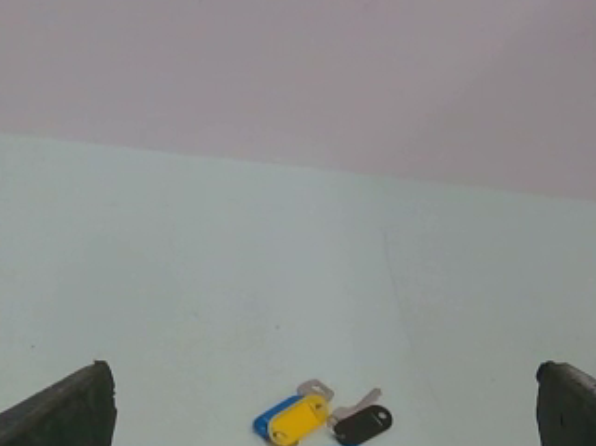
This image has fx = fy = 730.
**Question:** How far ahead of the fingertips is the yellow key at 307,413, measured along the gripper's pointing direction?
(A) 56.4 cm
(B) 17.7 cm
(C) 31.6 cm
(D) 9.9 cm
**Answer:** (B) 17.7 cm

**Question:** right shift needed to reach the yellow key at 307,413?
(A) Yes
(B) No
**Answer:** (B) No

